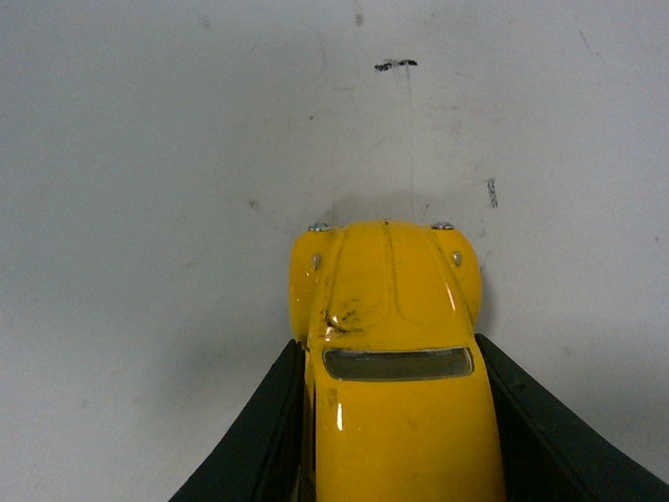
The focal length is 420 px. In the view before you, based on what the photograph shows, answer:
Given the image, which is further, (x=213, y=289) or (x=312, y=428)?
(x=213, y=289)

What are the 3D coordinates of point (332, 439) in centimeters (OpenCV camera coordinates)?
(0.0, 3.3, 7.4)

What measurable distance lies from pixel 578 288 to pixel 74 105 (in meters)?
0.164

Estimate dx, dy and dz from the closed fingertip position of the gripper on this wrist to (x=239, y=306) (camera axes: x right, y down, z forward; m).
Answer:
(-0.033, -0.009, 0.012)

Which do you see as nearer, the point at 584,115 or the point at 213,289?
the point at 213,289

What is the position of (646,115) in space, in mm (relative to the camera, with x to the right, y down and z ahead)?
(109, -49, 144)

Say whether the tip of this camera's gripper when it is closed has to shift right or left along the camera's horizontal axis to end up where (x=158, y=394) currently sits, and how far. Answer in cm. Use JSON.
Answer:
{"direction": "left", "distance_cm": 5.2}

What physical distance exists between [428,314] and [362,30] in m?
0.108

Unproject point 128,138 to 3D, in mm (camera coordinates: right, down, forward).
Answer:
(-63, -36, 126)

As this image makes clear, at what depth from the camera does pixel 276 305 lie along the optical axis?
113mm

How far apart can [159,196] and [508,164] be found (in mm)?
109

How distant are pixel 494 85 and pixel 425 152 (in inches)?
1.49

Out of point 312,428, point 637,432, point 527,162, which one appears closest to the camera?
point 312,428

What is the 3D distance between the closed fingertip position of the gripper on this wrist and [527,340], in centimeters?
4.9

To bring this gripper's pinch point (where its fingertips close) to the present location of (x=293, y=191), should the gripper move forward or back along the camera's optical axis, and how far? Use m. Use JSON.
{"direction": "forward", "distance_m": 0.024}

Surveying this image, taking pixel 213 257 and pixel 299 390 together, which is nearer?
pixel 299 390

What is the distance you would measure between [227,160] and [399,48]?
0.237 feet

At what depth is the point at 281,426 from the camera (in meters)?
0.071

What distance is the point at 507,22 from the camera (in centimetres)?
15.1

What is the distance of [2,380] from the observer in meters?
0.103

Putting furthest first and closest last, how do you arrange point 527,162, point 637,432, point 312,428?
point 527,162, point 637,432, point 312,428

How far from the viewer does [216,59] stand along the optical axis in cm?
13.7

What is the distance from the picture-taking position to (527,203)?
130 mm

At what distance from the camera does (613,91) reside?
0.146m

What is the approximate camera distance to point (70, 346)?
0.107 metres

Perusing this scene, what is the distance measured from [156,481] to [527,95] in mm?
160

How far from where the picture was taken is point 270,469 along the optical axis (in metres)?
0.065
